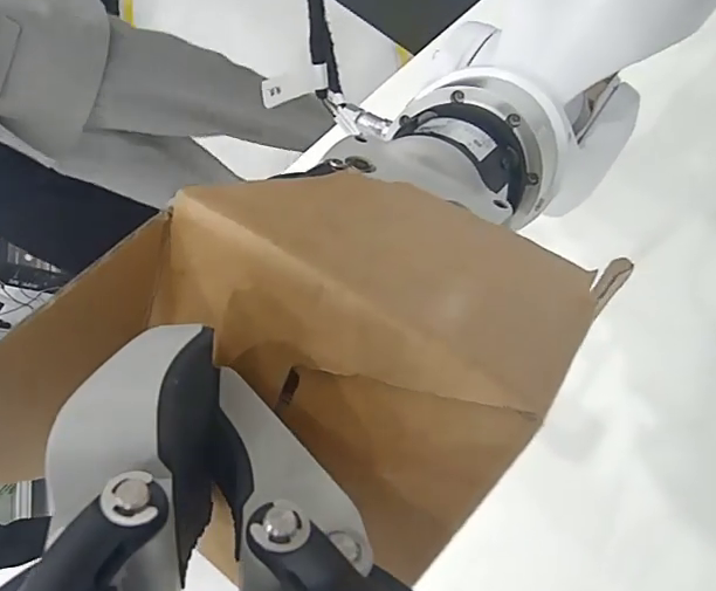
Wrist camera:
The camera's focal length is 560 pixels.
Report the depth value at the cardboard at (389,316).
I'd say 131 mm.
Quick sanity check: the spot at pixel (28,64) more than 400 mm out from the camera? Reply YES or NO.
YES.
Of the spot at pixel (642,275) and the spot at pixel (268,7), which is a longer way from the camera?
Probably the spot at pixel (268,7).
